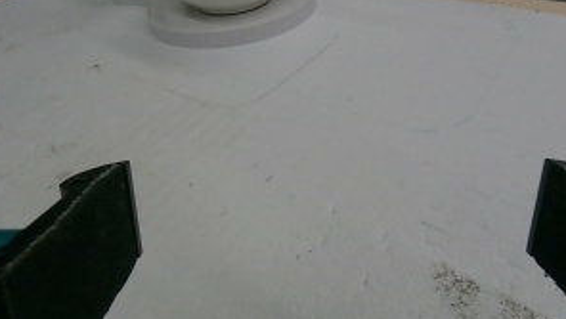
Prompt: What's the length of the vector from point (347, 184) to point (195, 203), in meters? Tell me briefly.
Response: Straight-line distance, point (347, 184) to point (195, 203): 0.080 m.

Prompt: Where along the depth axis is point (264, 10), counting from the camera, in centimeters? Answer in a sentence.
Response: The distance from the camera to point (264, 10) is 37.4 cm.

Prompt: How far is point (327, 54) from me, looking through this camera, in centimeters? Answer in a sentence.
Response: The camera sees point (327, 54) at a depth of 32.9 cm.

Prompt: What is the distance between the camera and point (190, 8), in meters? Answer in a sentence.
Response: The z-distance from the camera to point (190, 8) is 0.400 m.

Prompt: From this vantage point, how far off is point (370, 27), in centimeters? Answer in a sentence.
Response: Along the camera's viewing axis, point (370, 27) is 35.5 cm out.

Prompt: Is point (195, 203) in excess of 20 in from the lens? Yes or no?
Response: no

